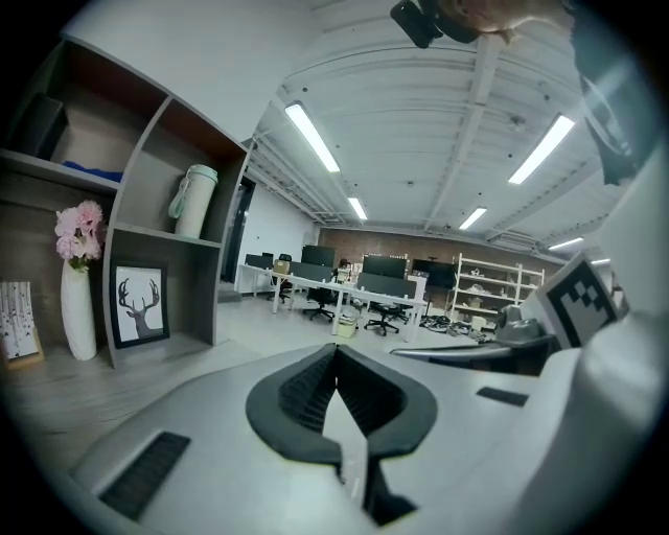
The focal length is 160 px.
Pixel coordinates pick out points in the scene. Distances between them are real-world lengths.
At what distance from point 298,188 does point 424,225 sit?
12.078ft

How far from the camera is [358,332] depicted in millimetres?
2543

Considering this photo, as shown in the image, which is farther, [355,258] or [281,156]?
[355,258]

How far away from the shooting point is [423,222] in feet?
13.251

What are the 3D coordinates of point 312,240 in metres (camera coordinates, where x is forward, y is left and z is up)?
(5.347, 0.702, 0.911)

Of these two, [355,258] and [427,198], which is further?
[355,258]

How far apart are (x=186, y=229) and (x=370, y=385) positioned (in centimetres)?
46.4

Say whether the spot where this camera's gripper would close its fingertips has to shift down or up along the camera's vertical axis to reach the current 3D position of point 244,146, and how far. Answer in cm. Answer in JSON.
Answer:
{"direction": "up", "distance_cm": 38.4}

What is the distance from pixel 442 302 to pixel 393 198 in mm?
3177

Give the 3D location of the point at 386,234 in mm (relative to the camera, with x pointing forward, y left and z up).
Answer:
(4737, -1681, 1026)

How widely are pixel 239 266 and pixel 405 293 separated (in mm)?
3228

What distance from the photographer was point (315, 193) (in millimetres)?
3662

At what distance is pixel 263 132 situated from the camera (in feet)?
5.639

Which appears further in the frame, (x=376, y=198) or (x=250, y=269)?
(x=376, y=198)

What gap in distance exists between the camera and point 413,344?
2.273 meters

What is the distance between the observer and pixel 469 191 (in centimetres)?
228.3

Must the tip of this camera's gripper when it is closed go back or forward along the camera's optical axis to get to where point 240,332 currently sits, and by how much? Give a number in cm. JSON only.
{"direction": "forward", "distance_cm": 162.3}

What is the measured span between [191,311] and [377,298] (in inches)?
79.21

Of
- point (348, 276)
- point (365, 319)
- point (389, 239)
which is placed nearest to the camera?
point (348, 276)

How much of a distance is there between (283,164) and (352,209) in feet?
7.630

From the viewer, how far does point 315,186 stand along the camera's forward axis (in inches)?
135.52

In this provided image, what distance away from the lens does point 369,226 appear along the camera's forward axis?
4.907 metres

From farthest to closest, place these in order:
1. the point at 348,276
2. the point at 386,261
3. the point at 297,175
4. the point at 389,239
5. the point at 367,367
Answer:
the point at 389,239
the point at 297,175
the point at 348,276
the point at 386,261
the point at 367,367

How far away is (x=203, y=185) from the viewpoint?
305mm

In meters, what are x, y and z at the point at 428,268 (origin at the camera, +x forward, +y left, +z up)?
(4.076, -2.706, -0.020)

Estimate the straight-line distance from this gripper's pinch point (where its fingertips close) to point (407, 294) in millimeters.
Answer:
2133

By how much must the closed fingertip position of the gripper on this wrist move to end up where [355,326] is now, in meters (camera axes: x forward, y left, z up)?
(2.659, -0.421, -1.033)
